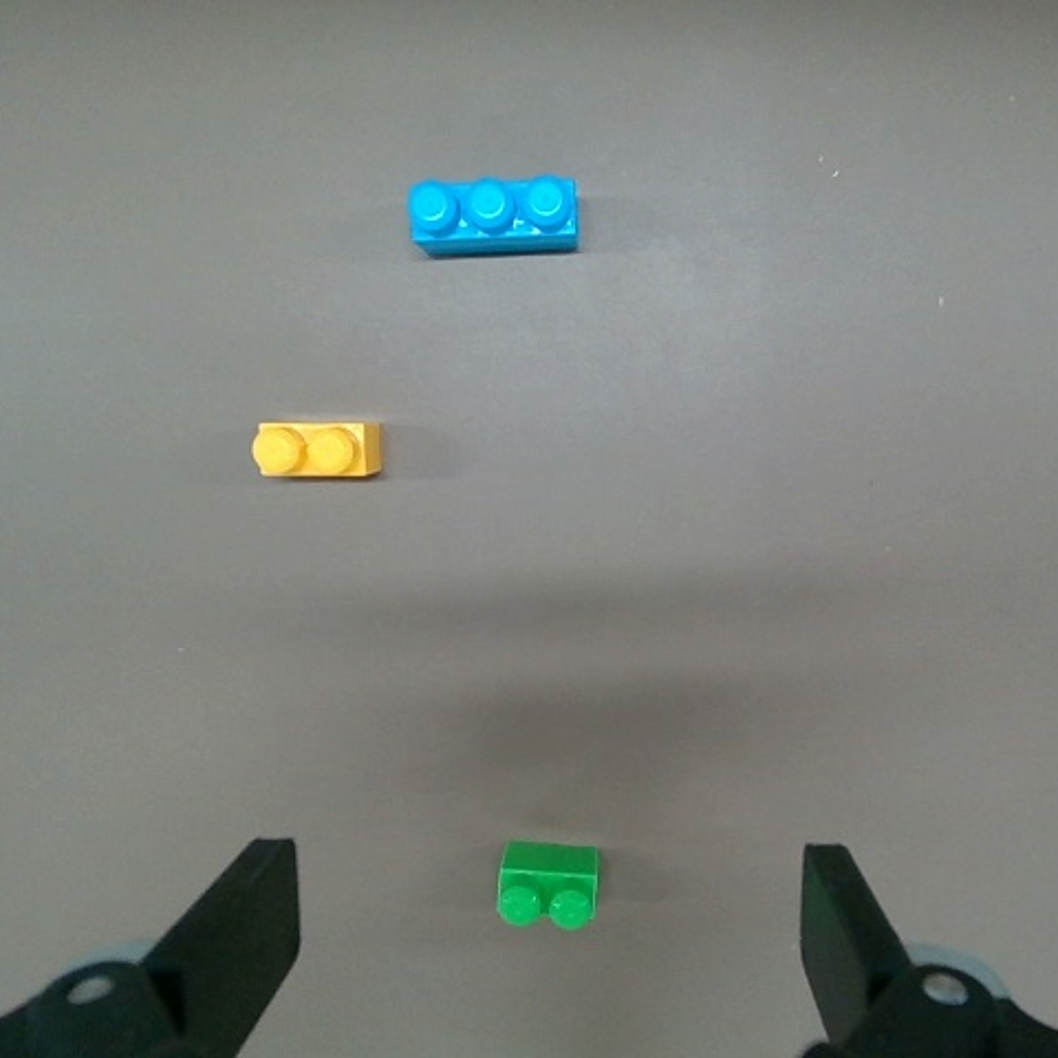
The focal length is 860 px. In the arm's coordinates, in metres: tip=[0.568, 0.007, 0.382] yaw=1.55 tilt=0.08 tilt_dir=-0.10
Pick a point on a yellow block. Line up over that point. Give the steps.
Yellow block: pixel (289, 450)
Spot straight below the gripper: (596, 535)
Offset right in the picture: about -0.173 m
Offset up in the picture: about 0.061 m
Picture right, in the arm's axes = (cos(yaw), sin(yaw)) = (cos(1.55), sin(1.55)) = (0.021, 1.000)
Picture up, in the arm's axes = (-sin(yaw), cos(yaw)) = (-1.000, 0.021)
Move = offset right * picture right + offset up * picture up = -0.173 * (0.021, 1.000) + 0.061 * (-1.000, 0.021) = (-0.065, -0.172) m
Goal = tip + move = (0.568, 0.007) + (-0.065, -0.172) = (0.503, -0.165) m
Distance to move = sqrt((-0.065)^2 + (-0.172)^2) = 0.184 m
Already lined up (within 0.02 m)? 0.184 >= 0.02, so no
